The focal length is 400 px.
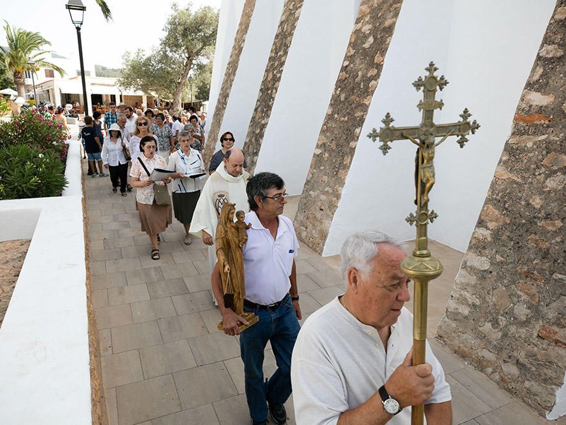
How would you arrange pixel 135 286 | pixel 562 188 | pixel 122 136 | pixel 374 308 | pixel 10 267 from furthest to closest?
pixel 122 136 > pixel 135 286 > pixel 10 267 > pixel 562 188 > pixel 374 308

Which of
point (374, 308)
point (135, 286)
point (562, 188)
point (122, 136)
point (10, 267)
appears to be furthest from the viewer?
point (122, 136)

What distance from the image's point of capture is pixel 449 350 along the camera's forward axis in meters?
3.85

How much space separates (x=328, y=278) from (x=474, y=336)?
2.16 m

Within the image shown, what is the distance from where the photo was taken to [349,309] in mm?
1571

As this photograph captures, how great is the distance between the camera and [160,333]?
13.4 feet

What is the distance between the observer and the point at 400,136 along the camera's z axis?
1203mm

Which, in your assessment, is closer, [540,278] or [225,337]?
[540,278]

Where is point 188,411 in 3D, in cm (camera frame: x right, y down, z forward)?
(-73, 154, 308)

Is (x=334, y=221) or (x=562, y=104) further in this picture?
(x=334, y=221)

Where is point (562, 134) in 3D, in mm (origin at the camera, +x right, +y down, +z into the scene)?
(2140, -600, 3096)

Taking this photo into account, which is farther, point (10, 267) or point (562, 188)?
point (10, 267)

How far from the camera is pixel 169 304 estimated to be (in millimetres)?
4657

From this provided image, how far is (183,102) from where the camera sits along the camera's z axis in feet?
116

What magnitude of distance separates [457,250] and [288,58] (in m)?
5.09

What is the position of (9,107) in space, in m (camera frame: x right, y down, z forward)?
(-8.79, -3.37, 12.55)

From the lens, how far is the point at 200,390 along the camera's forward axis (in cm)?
330

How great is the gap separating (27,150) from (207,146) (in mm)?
7493

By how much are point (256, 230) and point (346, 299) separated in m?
1.21

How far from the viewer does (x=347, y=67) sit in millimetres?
6185

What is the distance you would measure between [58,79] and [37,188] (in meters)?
42.0

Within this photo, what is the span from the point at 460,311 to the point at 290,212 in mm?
4996

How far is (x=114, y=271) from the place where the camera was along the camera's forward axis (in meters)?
5.49
